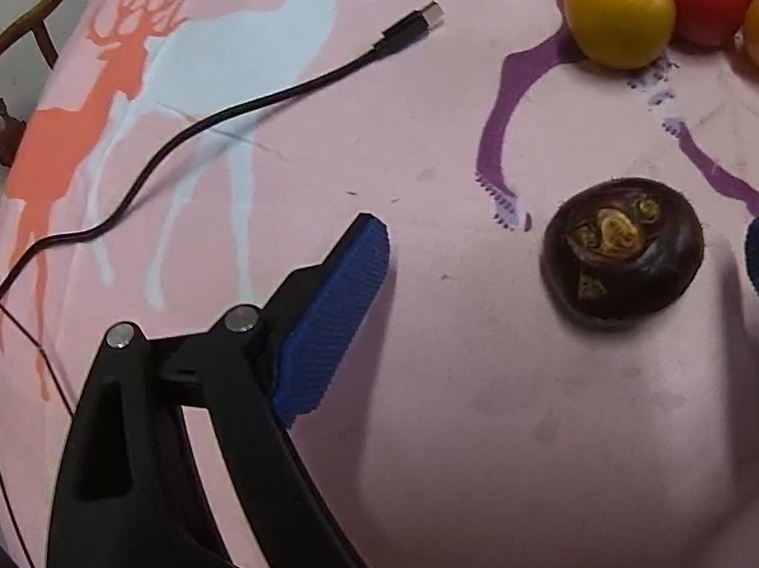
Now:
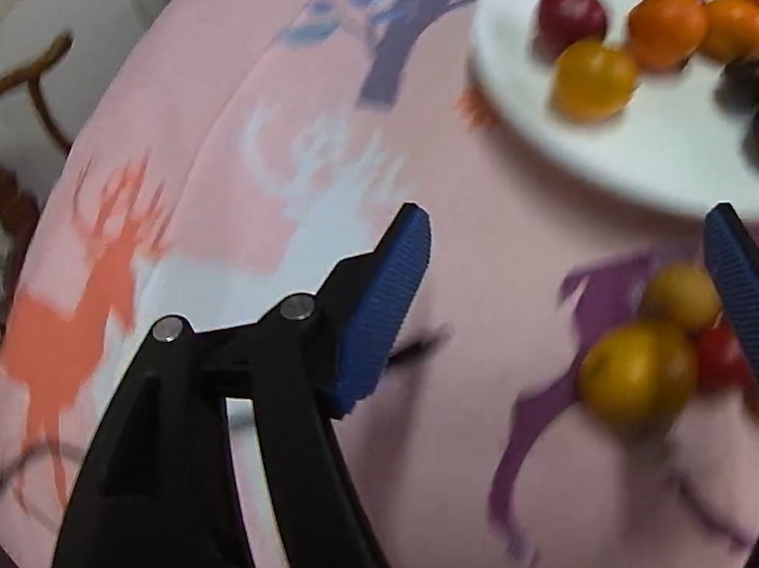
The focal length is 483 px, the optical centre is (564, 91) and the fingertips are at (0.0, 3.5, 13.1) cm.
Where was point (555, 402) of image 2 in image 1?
[545, 58]
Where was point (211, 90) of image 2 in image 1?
out of view
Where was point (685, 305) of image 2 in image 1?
out of view
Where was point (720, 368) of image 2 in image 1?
[702, 1]
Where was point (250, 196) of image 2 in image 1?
out of view
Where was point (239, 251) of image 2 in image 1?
out of view
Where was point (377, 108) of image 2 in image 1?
out of view
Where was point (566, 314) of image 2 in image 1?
out of view
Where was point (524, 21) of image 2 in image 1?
out of view
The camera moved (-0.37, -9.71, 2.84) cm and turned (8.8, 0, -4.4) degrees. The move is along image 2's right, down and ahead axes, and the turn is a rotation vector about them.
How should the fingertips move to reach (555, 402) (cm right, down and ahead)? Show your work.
Match in image 1: (545, 58)
Lens distortion: too large to triangulate
Depth by eye ≈ 14.6 cm
Right of the camera ≈ -0.3 cm
Down from the camera ≈ 11.1 cm
Offset = (right, down, depth) - fingertips = (-0.3, 11.1, 14.6) - (0.0, 3.5, 13.1) = (-0.3, 7.6, 1.5) cm
Would closing now pinch that exact spot? no
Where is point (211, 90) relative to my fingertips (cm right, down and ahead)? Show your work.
Match in image 1: out of view, so can't triangulate
Depth by eye ≈ 23.6 cm
Right of the camera ≈ -21.5 cm
Down from the camera ≈ -0.1 cm
Offset = (right, down, depth) - fingertips = (-21.5, -0.1, 23.6) - (0.0, 3.5, 13.1) = (-21.5, -3.6, 10.5) cm
Would closing now pinch that exact spot? no
